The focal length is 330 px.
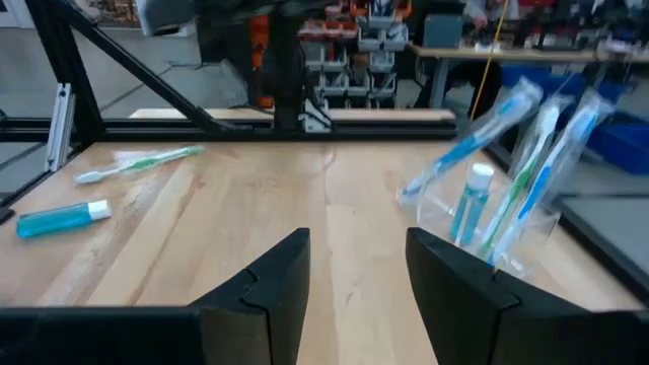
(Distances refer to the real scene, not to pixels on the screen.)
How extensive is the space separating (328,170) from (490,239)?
0.262 metres

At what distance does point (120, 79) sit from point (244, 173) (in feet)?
11.951

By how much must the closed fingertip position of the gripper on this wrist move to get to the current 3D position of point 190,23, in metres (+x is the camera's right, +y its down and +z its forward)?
(-0.118, -0.146, 0.149)

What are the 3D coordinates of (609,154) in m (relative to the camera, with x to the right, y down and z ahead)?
(2.125, -0.223, 2.422)

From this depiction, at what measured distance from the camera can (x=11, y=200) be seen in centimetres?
44.0

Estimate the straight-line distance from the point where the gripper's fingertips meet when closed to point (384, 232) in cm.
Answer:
30.5

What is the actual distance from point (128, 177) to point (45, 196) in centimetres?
10.3

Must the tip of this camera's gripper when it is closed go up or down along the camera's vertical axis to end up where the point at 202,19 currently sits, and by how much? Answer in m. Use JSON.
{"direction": "up", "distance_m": 0.153}

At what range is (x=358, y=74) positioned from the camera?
2.225m

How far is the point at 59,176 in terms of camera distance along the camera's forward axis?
0.495m

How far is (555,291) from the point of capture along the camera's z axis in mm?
332

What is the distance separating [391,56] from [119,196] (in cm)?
199.2

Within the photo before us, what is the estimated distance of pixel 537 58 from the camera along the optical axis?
204.1cm

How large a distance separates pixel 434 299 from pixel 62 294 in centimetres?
37.2

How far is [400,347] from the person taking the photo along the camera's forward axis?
0.277 m

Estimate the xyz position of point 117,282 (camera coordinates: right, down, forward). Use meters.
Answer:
(-0.211, 0.099, 0.327)

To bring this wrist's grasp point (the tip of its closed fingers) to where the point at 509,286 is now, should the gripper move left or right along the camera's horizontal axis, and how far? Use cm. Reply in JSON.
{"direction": "right", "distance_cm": 2.6}

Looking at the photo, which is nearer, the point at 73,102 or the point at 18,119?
the point at 73,102

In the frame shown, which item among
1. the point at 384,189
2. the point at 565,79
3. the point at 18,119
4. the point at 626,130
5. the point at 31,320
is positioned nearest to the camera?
the point at 31,320

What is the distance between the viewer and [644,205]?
1987 mm

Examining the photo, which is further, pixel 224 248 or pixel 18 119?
pixel 18 119

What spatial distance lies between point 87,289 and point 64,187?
0.768 ft

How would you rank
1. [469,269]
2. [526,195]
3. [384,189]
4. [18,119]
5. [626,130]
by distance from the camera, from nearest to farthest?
[469,269] → [526,195] → [384,189] → [18,119] → [626,130]

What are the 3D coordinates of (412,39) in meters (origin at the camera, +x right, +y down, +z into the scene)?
(0.554, -0.935, 2.094)

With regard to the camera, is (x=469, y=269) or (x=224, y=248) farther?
(x=224, y=248)

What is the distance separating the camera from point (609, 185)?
2193 millimetres

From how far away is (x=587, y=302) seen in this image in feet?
1.051
